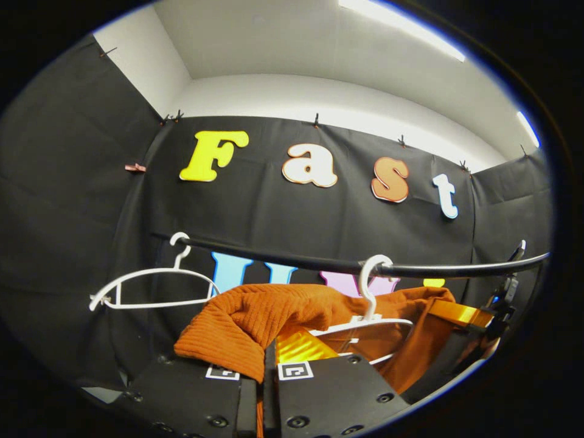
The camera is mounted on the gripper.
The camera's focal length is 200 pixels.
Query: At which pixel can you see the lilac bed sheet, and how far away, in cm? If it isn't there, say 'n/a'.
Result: n/a
